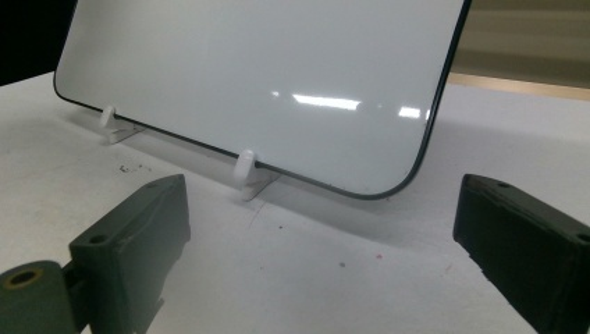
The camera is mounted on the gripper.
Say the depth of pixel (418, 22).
It's about 172 millimeters away.
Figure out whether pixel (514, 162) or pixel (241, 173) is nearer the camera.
Going with pixel (241, 173).
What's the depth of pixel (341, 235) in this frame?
I'd estimate 186 millimeters.
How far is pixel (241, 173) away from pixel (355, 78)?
The distance is about 95 millimeters.
